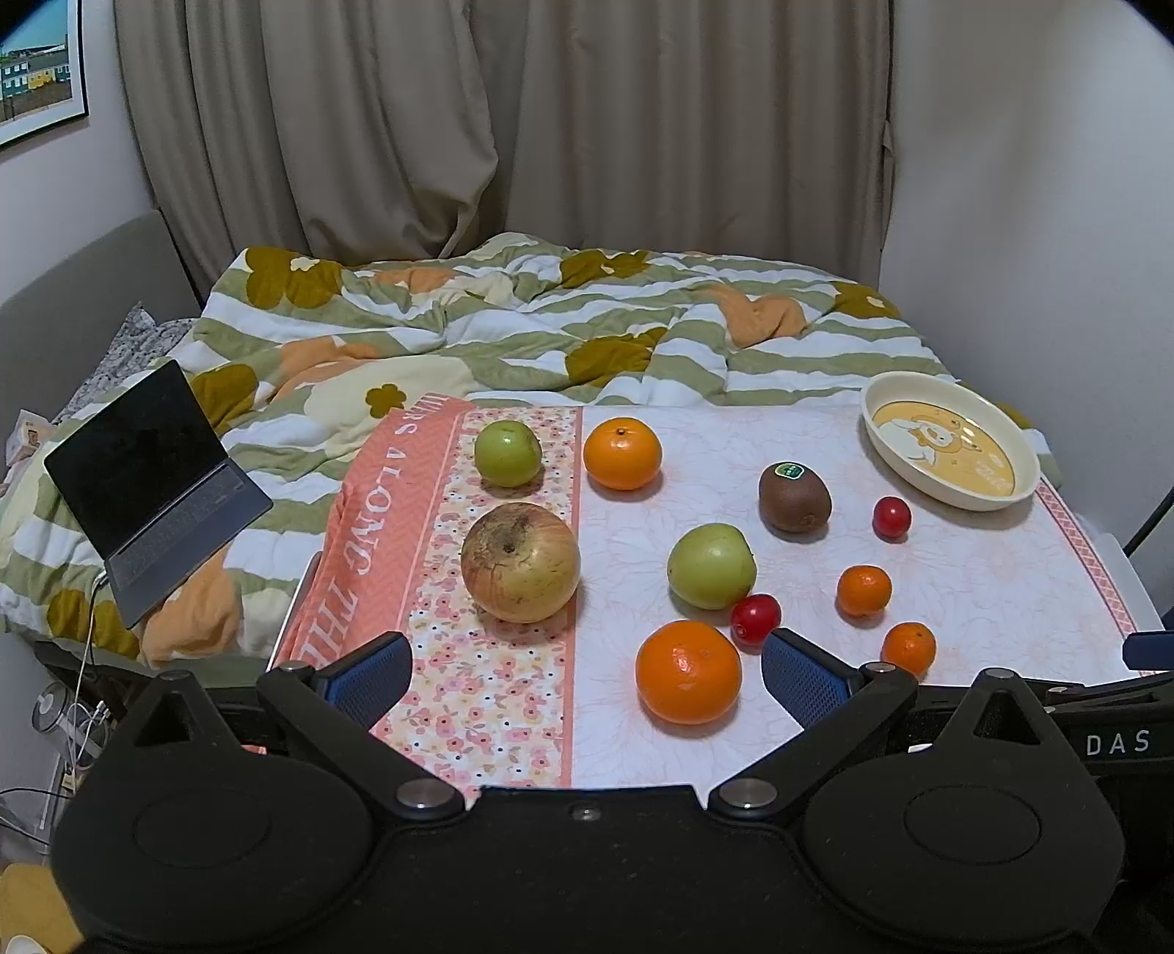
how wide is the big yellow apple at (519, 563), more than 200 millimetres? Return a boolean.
False
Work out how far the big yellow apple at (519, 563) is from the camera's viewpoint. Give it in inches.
Somewhere near 12.0 inches.
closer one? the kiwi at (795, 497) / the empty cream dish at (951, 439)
Should be the kiwi.
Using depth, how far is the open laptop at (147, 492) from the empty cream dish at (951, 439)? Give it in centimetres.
The distance is about 111.5 centimetres.
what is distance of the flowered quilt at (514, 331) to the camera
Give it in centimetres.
The camera is 98.0 centimetres from the flowered quilt at (514, 331).
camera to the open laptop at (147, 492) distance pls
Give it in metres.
That's 0.685 metres.
